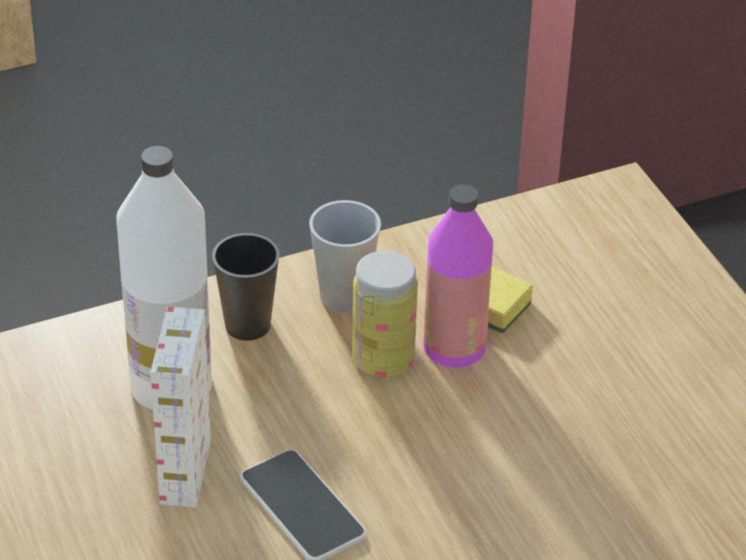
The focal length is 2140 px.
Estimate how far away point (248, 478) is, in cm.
218.3
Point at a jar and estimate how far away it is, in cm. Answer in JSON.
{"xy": [385, 313], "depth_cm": 223.9}
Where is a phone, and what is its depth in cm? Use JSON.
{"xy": [303, 505], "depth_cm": 215.6}
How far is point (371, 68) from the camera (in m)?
4.309
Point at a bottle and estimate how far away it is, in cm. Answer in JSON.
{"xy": [159, 262], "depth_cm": 212.3}
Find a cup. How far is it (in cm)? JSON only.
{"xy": [342, 249], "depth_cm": 230.7}
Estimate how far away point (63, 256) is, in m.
3.864
